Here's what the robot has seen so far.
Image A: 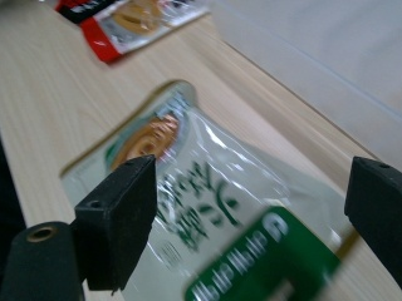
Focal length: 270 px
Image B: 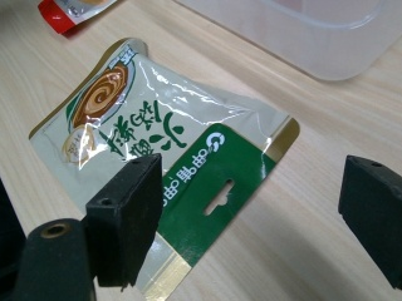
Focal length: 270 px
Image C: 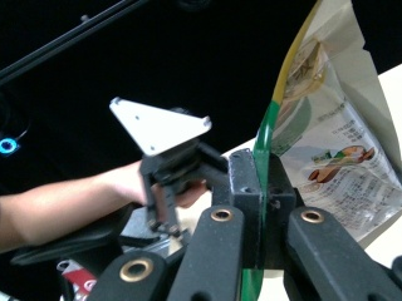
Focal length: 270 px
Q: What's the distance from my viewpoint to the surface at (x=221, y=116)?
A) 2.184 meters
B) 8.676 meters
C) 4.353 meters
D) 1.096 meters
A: D)
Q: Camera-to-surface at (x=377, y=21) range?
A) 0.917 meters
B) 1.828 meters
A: A)
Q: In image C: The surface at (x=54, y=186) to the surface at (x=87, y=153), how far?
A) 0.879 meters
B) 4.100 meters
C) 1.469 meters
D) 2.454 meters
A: A)
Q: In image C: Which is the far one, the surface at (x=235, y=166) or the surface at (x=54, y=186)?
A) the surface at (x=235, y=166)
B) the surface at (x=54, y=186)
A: B)
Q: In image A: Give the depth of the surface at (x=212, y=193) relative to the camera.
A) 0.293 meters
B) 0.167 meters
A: B)
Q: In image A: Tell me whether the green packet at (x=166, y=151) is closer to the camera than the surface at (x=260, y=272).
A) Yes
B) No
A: B)
